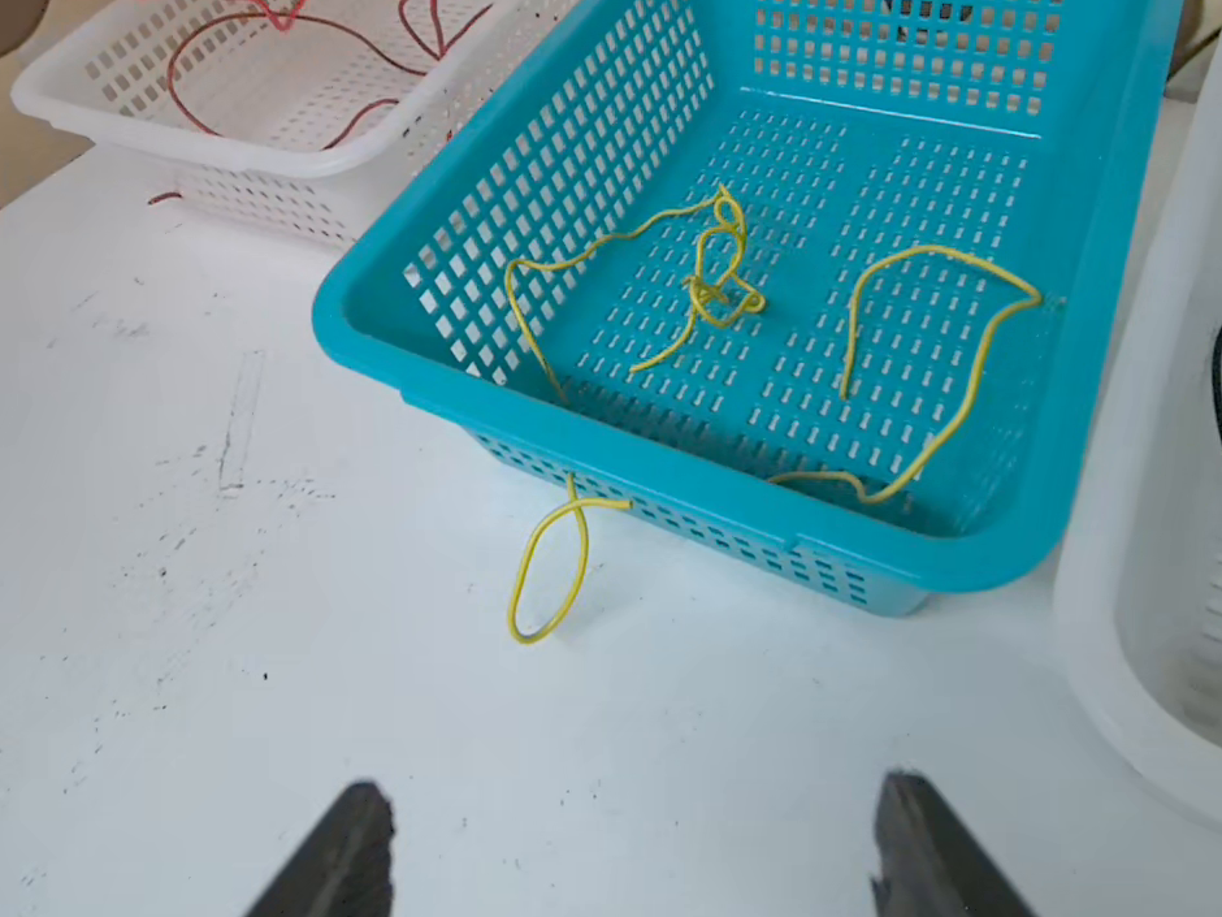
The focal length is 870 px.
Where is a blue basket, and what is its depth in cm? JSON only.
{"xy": [892, 63], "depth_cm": 49.1}
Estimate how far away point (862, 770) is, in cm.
29.1
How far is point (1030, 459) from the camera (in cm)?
23.7
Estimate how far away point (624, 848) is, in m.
0.287
